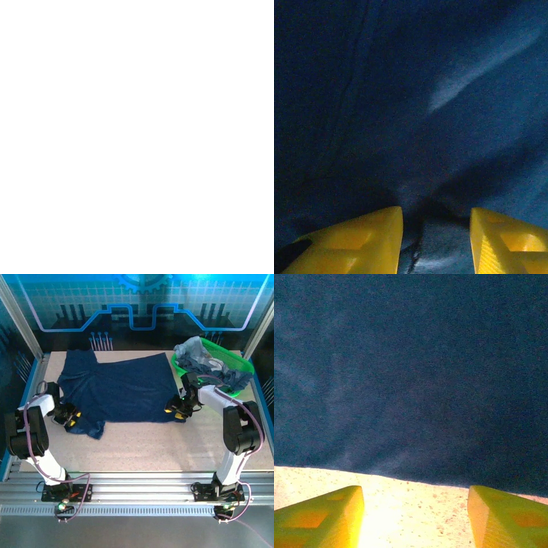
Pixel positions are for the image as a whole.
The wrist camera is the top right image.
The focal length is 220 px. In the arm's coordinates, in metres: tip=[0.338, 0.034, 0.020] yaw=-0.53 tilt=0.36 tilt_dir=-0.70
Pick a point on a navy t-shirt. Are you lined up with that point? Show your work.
Navy t-shirt: at (450, 102)
Going straight down, the gripper lands at: (430, 205)
Gap right in the image: about 0.008 m
Gap up in the image: about 0.048 m
Image right, in the arm's axes = (cos(yaw), sin(yaw)) = (cos(-0.53), sin(-0.53)) = (0.863, -0.506)
Image up, in the arm's axes = (-sin(yaw), cos(yaw)) = (0.506, 0.863)
Move = gap right * image right + gap up * image up = 0.008 * (0.863, -0.506) + 0.048 * (0.506, 0.863) = (0.031, 0.037) m
Goal = tip + move = (0.338, 0.034) + (0.031, 0.037) = (0.369, 0.071) m
Length of the move = sqrt(0.031^2 + 0.037^2) = 0.048 m
Lined up (within 0.02 m)? 0.048 >= 0.02, so no
